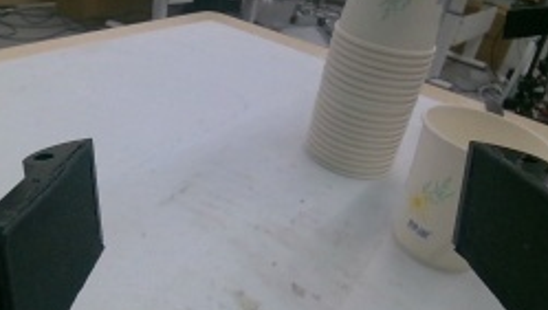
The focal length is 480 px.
How far off is the point at <355, 53> from whoever took this picture? 32.8 cm
farther from camera: the point at <232, 78> or the point at <249, 20>? the point at <249, 20>
What depth would a depth sensor at the camera report for the point at <245, 56>? 56.4 cm
